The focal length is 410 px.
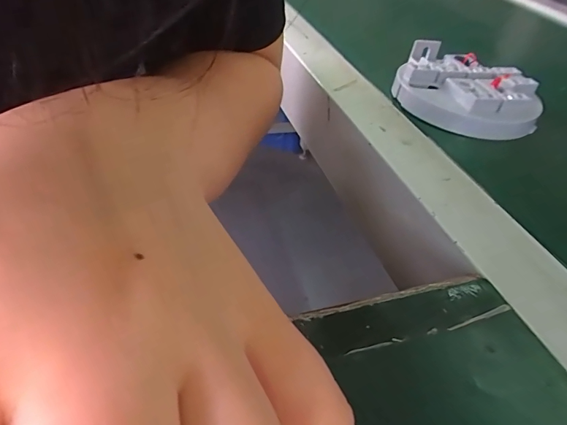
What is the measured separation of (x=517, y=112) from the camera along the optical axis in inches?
10.21

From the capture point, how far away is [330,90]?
0.939 ft

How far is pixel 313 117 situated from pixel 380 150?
0.297 ft

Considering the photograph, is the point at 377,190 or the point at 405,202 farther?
the point at 377,190

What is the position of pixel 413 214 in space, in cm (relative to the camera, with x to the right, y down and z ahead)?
(6.8, 0.1, 21.3)

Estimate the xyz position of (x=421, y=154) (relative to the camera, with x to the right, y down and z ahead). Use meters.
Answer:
(0.081, -0.034, 0.239)

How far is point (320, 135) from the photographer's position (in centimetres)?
30.3

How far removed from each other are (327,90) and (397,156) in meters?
0.084

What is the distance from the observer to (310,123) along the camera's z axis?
318 mm

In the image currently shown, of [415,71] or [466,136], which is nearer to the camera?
[466,136]

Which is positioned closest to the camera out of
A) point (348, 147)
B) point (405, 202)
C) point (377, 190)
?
point (405, 202)

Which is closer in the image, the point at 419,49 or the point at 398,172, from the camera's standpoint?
the point at 398,172

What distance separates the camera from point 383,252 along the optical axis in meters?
0.254

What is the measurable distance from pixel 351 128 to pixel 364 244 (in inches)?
3.02

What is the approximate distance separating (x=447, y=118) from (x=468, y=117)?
1.3 cm

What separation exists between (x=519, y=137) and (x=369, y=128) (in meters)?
0.108

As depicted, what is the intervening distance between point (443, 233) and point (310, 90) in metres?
0.171

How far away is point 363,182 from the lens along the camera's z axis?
259 mm

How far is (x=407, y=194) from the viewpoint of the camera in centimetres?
21.4

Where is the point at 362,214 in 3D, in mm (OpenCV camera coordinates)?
(52, 1, 268)

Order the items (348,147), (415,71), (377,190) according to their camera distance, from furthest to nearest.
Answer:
(415,71) > (348,147) > (377,190)

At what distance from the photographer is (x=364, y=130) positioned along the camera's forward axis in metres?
0.251

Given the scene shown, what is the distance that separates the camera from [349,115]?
26.4 centimetres
